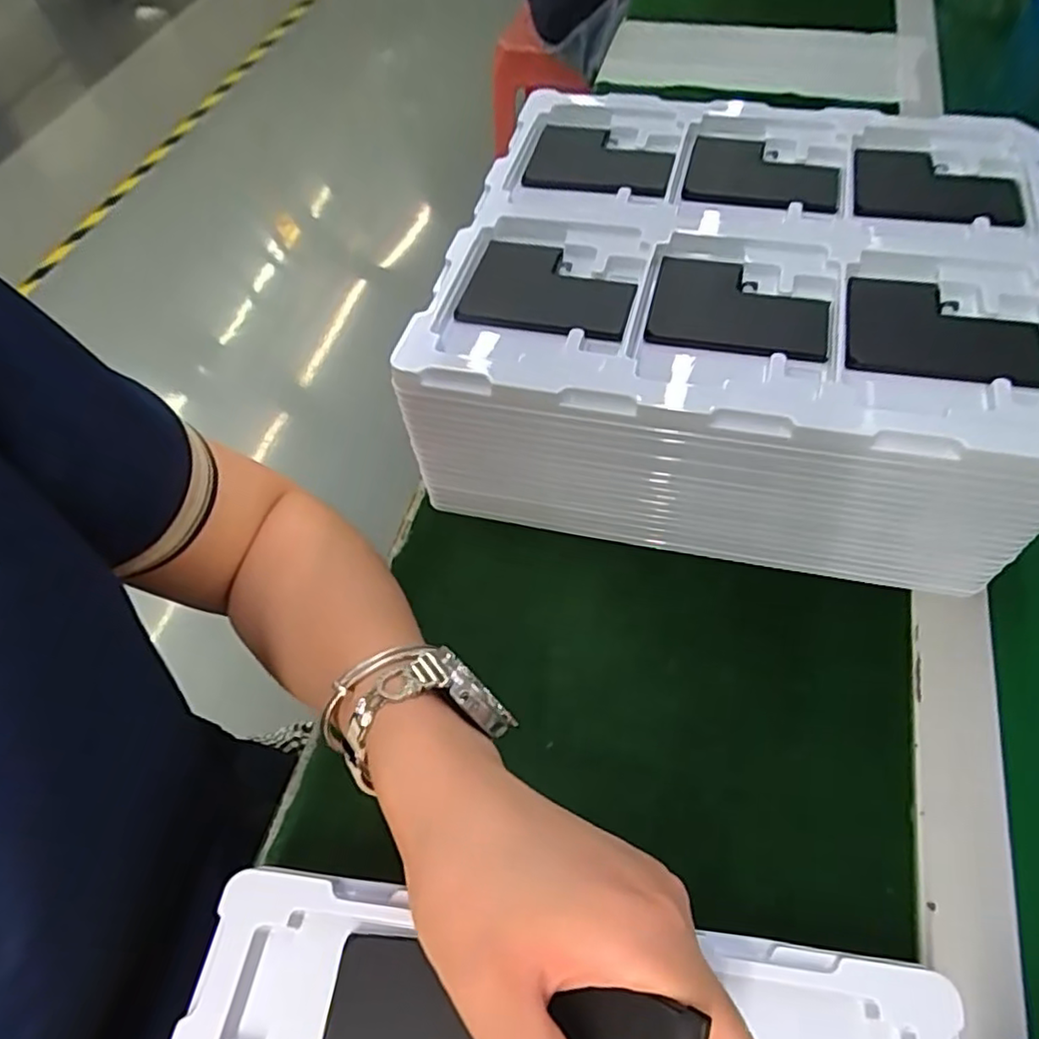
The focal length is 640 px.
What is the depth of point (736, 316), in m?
0.33
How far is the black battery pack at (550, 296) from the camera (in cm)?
34.6
